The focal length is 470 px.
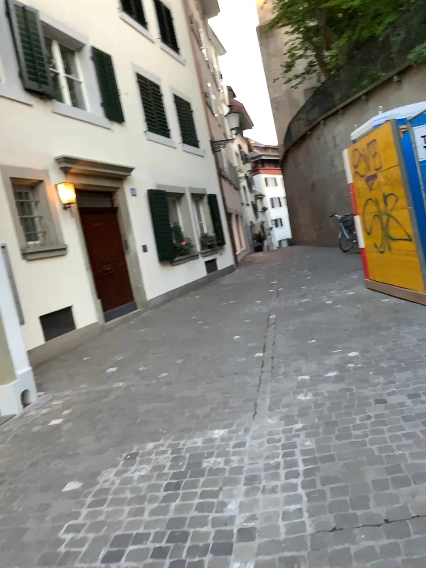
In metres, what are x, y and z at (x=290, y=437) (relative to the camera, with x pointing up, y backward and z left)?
(-0.98, -2.93, -0.49)

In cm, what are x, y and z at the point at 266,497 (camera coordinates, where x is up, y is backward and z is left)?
(-109, -236, -27)

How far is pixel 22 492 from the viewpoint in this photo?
2.88m

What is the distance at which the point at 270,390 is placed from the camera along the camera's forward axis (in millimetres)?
3818

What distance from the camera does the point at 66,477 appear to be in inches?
117

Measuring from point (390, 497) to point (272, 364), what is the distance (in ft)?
7.86

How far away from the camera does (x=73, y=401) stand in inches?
173

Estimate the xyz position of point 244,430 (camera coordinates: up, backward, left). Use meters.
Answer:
(-1.02, -3.17, -0.21)

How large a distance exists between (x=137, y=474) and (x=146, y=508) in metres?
0.38

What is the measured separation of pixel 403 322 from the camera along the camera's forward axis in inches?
194

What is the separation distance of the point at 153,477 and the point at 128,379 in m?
2.10

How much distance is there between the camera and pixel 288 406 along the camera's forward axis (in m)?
3.42

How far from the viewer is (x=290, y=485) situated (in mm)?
2410

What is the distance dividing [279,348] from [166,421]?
179 cm

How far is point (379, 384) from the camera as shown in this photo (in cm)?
341

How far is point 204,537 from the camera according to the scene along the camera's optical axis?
2.16 metres
